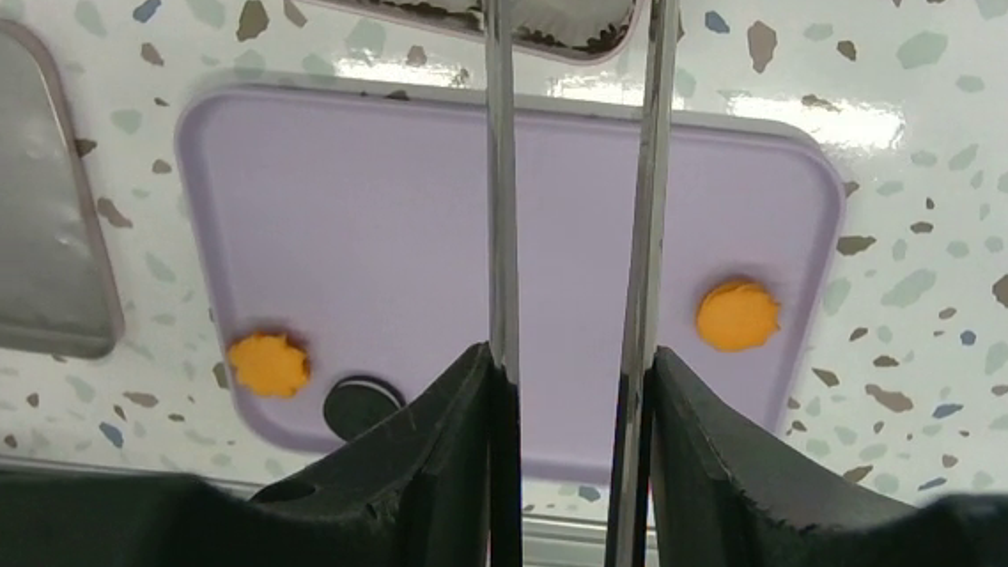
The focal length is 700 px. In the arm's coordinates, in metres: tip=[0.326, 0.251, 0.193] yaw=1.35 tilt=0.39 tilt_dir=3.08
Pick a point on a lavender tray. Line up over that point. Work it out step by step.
Lavender tray: pixel (339, 206)
Going straight down, the gripper lands at: (604, 129)
Gap right in the image ≈ -0.129 m
Gap up in the image ≈ -0.042 m
Image right, in the arm's axes = (cos(yaw), sin(yaw)) = (cos(1.35), sin(1.35)) = (0.219, 0.976)
Image up, in the arm's axes = (-sin(yaw), cos(yaw)) = (-0.976, 0.219)
Move = gap right × image right + gap up × image up = -0.129 × (0.219, 0.976) + (-0.042) × (-0.976, 0.219) = (0.013, -0.135) m
Target = tip + move = (0.326, 0.251) + (0.013, -0.135) = (0.339, 0.116) m
Distance to move = √(0.013² + (-0.135)²) = 0.136 m
Lined up to begin with (within 0.02 m)? 0.136 ≥ 0.02, so no
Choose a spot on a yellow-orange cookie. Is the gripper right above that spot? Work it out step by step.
Yellow-orange cookie: pixel (736, 319)
Going straight down, the gripper lands at: (604, 129)
Gap right in the image ≈ 0.065 m
Gap up in the image ≈ -0.090 m
Image right, in the arm's axes = (cos(yaw), sin(yaw)) = (cos(1.35), sin(1.35)) = (0.219, 0.976)
Image up, in the arm's axes = (-sin(yaw), cos(yaw)) = (-0.976, 0.219)
Move = gap right × image right + gap up × image up = 0.065 × (0.219, 0.976) + (-0.090) × (-0.976, 0.219) = (0.102, 0.044) m
Target = tip + move = (0.326, 0.251) + (0.102, 0.044) = (0.428, 0.295) m
Distance to move = √(0.102² + 0.044²) = 0.111 m
Lined up (within 0.02 m)? 0.111 ≥ 0.02, so no
